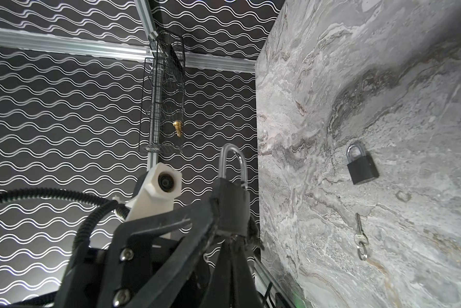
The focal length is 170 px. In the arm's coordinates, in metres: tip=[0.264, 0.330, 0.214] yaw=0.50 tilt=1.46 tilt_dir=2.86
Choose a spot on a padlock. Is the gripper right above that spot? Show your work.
Padlock: at (230, 205)
Spot straight below the gripper: (229, 251)
Gap right in the picture ≈ -0.002 m
Gap up in the picture ≈ 0.023 m
Picture right, in the arm's axes = (cos(yaw), sin(yaw)) = (cos(0.50), sin(0.50)) = (0.878, 0.479)
Picture up, in the arm's axes = (-sin(yaw), cos(yaw)) = (-0.479, 0.878)
Move = gap right * picture right + gap up * picture up = -0.002 * (0.878, 0.479) + 0.023 * (-0.479, 0.878) = (-0.013, 0.019) m
New position = tip + move = (0.264, 0.330) + (-0.013, 0.019) = (0.251, 0.349) m
Distance to move = sqrt((-0.013)^2 + 0.019^2) = 0.023 m
Lined up (within 0.02 m)? 0.023 >= 0.02, so no
